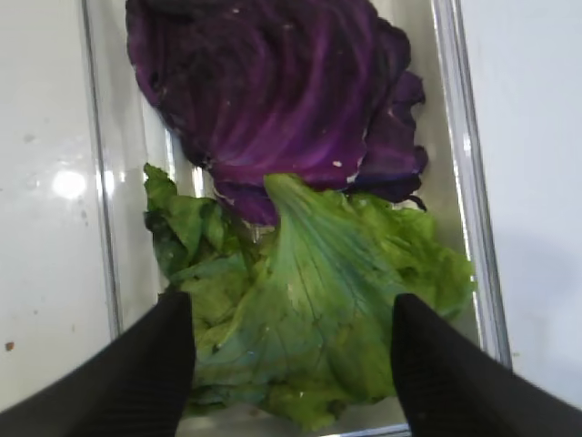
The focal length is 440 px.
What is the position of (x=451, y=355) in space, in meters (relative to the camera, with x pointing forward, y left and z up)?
(0.086, -0.030, -0.029)

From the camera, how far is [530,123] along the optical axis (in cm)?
22.1

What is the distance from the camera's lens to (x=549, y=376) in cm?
21.5

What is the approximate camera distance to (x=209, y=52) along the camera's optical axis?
0.559 ft

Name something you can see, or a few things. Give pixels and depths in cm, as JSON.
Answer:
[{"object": "lettuce", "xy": [317, 300], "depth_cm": 17.2}]

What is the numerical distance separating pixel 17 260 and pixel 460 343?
182 millimetres

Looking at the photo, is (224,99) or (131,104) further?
(131,104)

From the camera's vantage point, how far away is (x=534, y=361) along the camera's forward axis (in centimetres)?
21.5

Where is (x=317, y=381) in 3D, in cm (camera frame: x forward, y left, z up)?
(17.1, -0.9, -6.8)

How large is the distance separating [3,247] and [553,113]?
0.860 feet

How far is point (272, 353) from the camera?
0.169m

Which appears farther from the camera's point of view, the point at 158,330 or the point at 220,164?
the point at 220,164

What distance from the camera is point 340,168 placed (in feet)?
0.551

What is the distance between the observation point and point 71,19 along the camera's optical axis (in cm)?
19.8

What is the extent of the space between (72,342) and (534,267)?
8.45 inches

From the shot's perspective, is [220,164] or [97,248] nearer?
[220,164]

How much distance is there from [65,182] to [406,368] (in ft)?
0.529

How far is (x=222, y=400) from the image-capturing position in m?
0.174
